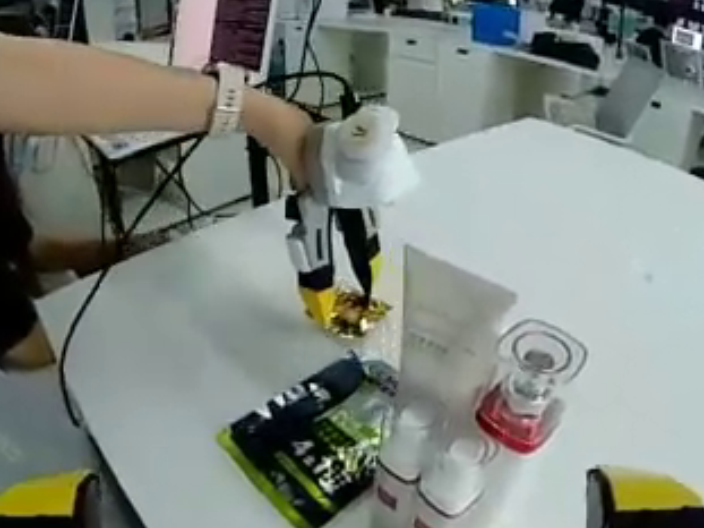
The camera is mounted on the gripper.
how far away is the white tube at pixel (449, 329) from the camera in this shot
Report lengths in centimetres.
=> About 22.5 cm.
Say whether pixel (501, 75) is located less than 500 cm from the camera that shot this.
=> Yes.
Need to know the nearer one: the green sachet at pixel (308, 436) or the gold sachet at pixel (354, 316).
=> The green sachet.
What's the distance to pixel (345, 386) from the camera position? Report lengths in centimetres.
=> About 39.3 cm.
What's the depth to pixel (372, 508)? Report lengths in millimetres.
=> About 298 mm.
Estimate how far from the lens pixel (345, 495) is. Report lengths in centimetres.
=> About 30.5 cm.
